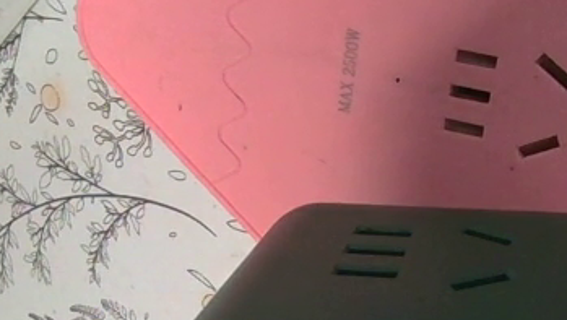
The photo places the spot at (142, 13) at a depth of 0.15 m.
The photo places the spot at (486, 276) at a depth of 0.08 m.
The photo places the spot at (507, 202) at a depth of 0.12 m.
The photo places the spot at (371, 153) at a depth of 0.13 m.
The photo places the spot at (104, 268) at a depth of 0.25 m.
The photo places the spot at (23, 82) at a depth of 0.26 m.
